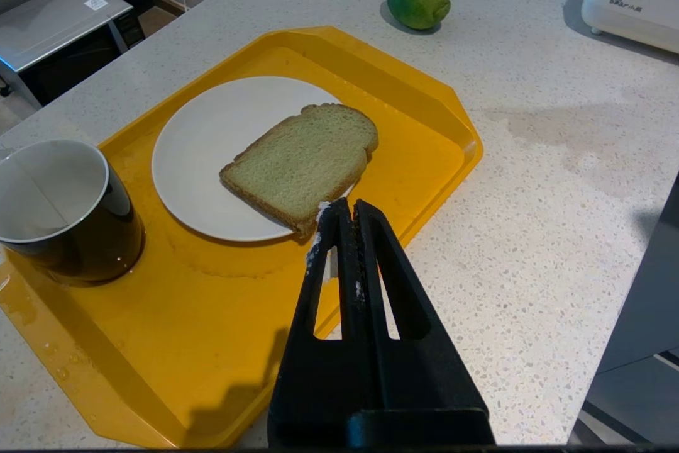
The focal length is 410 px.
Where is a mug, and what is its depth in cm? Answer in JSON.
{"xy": [54, 209], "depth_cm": 34.8}
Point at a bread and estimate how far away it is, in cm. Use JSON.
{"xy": [295, 170], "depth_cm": 36.5}
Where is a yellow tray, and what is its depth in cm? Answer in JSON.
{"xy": [158, 350], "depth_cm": 31.9}
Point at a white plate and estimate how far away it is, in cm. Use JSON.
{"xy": [225, 118], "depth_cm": 42.7}
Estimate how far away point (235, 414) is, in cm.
29.3
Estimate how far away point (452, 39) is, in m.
0.513
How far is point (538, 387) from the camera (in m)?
0.294
